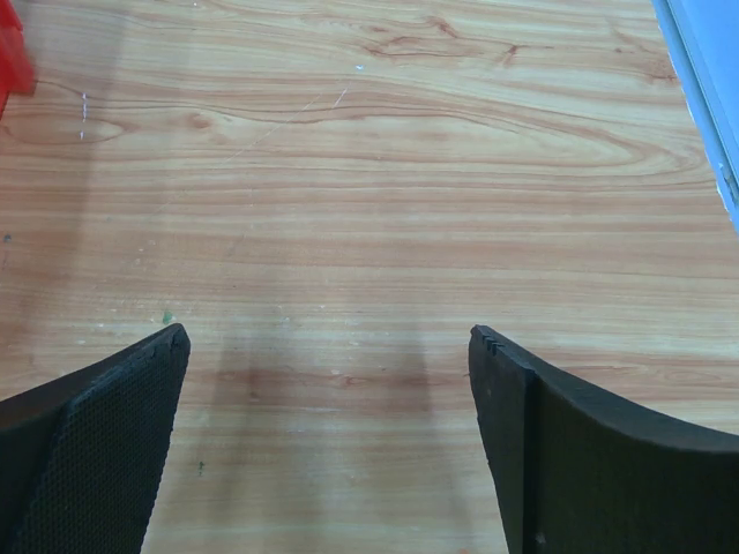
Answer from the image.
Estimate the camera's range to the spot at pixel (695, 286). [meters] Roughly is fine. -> 0.24
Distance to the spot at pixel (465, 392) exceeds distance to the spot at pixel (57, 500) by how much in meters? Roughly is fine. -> 0.11
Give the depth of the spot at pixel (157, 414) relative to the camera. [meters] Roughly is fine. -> 0.12
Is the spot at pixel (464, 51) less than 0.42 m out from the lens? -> yep
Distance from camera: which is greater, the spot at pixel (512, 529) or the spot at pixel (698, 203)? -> spot at pixel (698, 203)
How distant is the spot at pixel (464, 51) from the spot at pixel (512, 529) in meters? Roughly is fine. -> 0.23
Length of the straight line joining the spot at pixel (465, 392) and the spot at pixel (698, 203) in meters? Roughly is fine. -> 0.16
